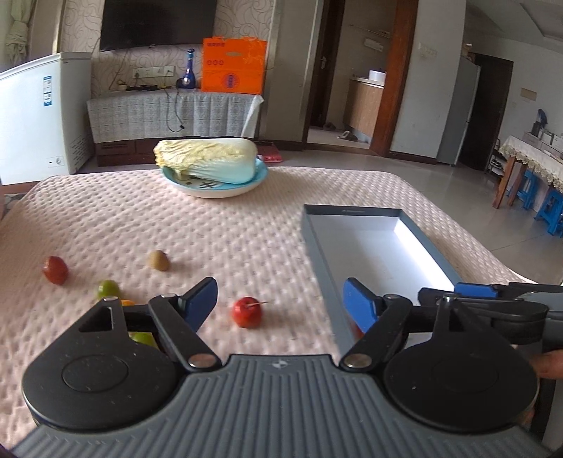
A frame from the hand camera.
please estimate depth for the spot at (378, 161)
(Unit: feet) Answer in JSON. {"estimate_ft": 8.1}
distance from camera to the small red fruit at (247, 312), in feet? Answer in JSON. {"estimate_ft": 0.7}
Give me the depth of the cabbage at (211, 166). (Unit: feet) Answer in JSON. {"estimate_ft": 1.4}
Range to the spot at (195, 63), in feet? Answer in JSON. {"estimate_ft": 5.4}
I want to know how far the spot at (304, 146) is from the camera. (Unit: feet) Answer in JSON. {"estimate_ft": 7.5}
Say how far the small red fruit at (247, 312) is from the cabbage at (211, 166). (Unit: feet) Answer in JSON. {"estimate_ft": 1.0}
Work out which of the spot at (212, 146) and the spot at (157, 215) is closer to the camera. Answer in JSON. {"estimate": "spot at (157, 215)"}
